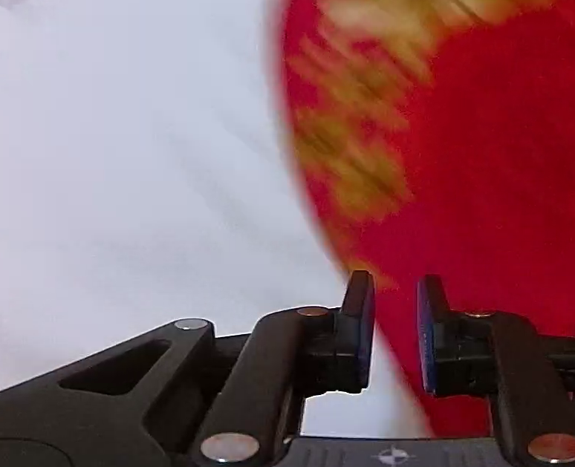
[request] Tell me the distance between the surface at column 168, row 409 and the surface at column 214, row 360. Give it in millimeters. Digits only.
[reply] 18
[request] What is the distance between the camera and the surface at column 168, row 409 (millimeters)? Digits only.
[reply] 74
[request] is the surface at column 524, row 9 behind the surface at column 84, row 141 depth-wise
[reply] no
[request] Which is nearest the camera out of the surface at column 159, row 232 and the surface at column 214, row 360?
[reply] surface at column 214, row 360
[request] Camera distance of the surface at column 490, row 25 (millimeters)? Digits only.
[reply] 267
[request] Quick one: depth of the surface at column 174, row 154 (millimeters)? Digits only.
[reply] 296
